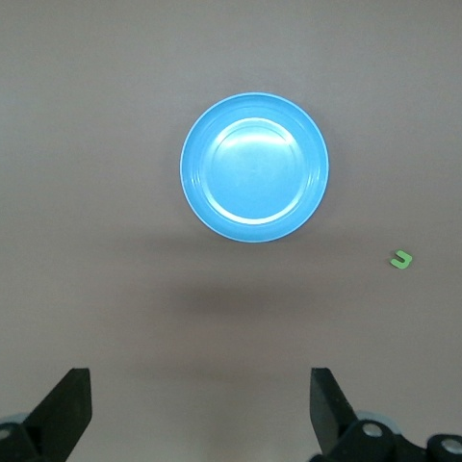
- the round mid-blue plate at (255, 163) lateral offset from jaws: 51 mm right
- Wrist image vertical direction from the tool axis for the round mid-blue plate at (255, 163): up
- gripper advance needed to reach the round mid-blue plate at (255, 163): 361 mm
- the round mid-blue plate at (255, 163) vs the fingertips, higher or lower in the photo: higher
